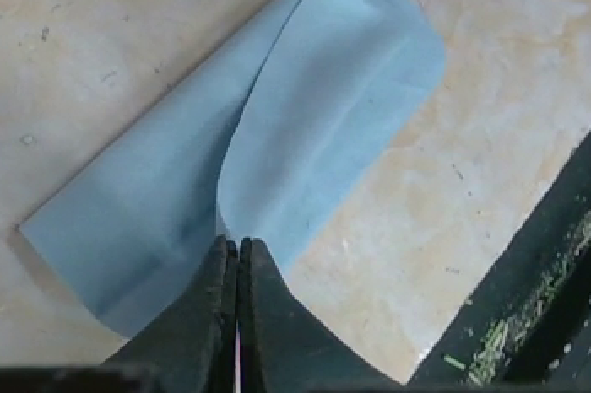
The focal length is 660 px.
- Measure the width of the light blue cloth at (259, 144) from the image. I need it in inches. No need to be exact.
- Around 2 inches
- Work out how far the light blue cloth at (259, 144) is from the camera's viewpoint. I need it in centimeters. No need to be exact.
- Around 19 centimeters
